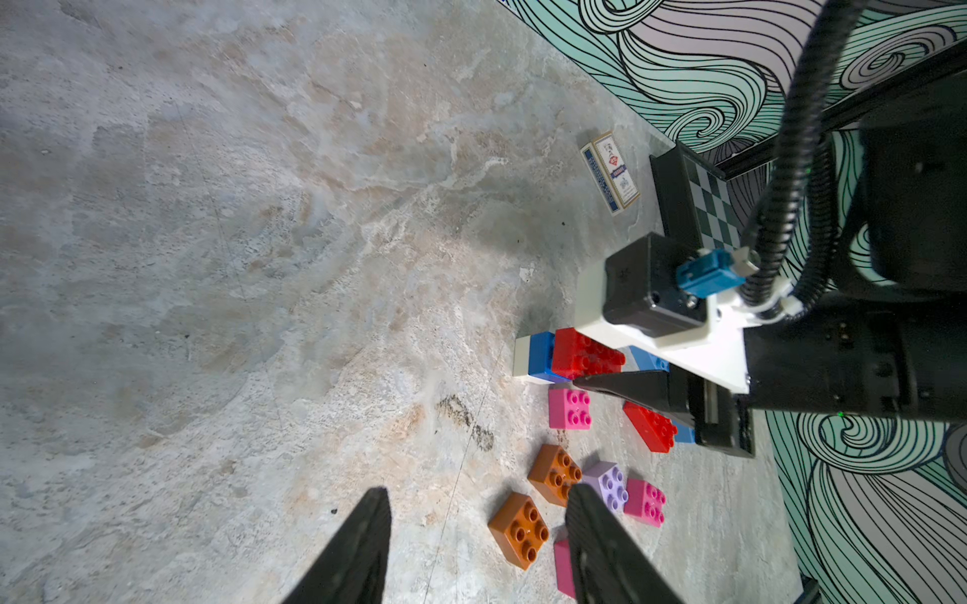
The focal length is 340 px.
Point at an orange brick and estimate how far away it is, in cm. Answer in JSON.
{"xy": [519, 527], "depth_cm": 23.7}
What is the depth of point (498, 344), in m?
0.286
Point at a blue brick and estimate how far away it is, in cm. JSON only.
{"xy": [542, 341], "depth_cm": 27.3}
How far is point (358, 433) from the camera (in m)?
0.210
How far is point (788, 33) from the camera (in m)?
0.492
